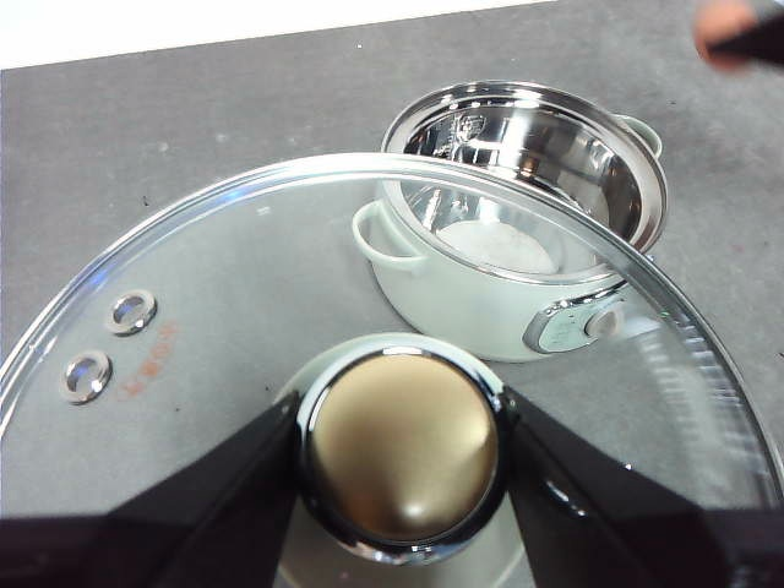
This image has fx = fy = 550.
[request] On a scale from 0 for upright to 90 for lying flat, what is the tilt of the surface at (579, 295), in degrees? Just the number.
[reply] 20
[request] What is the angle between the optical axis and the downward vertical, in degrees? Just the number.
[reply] 36
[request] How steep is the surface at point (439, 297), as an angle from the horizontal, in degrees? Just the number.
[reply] 88
